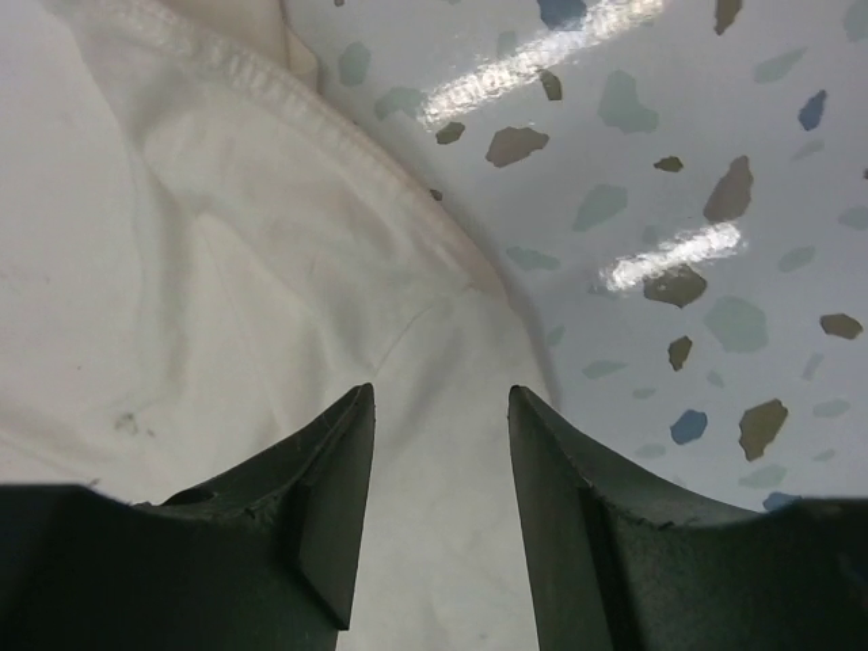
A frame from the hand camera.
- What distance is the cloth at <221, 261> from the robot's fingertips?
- 121 mm
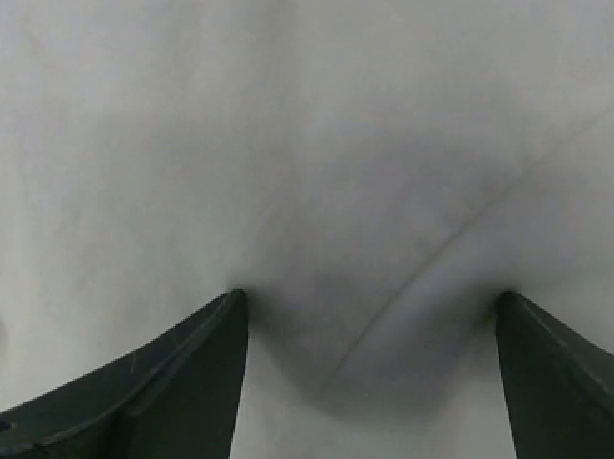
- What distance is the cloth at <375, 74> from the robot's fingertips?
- 51 mm
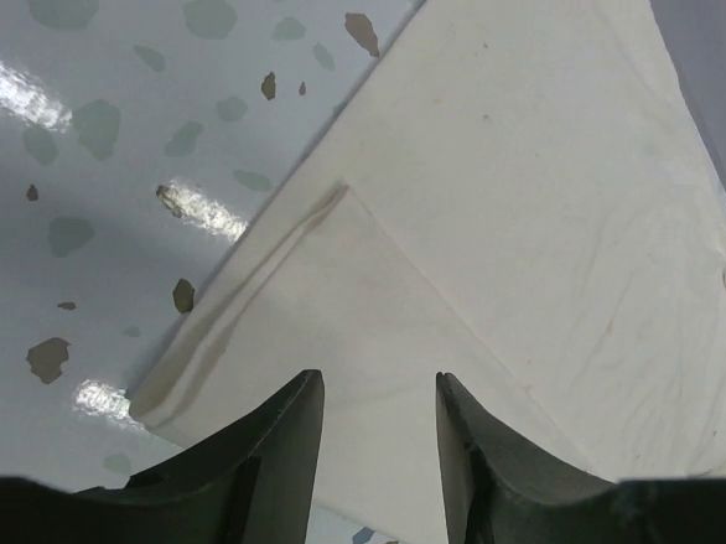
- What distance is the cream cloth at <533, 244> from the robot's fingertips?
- 188 mm
